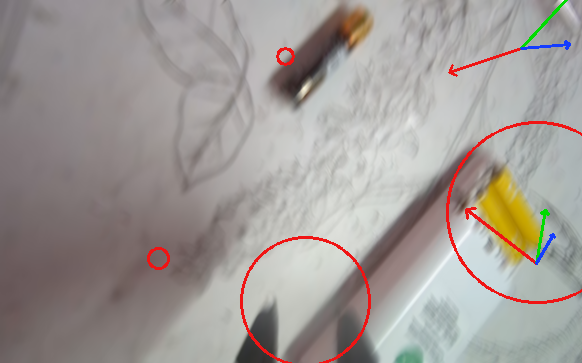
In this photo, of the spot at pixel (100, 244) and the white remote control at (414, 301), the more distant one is the white remote control at (414, 301).
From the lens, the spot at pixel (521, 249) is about 0.161 m away.
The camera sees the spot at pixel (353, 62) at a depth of 0.131 m.
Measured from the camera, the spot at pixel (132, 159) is 0.115 m away.
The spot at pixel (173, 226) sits 0.124 m from the camera.
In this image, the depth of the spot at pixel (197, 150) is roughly 0.121 m.
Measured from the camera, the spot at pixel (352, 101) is 0.134 m away.
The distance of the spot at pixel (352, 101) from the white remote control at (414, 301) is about 0.081 m.
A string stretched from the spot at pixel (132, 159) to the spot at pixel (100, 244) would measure 0.028 m.
